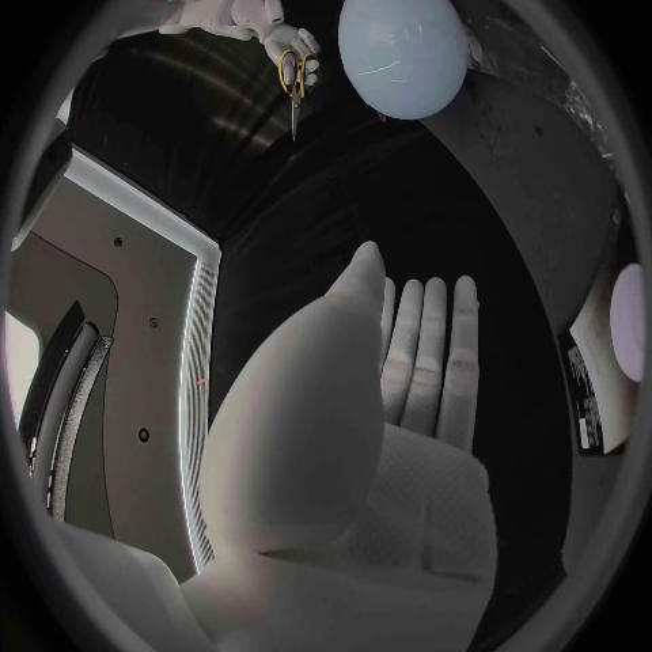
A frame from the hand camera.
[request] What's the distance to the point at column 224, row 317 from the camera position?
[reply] About 133.7 centimetres from the camera.
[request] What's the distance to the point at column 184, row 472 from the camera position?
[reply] About 92.7 centimetres from the camera.
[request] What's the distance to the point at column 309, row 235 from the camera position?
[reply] About 93.5 centimetres from the camera.
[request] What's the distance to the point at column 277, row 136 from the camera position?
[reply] About 97.4 centimetres from the camera.
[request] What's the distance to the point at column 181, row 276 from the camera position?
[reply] About 125.1 centimetres from the camera.
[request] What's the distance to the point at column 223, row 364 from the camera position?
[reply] About 121.3 centimetres from the camera.
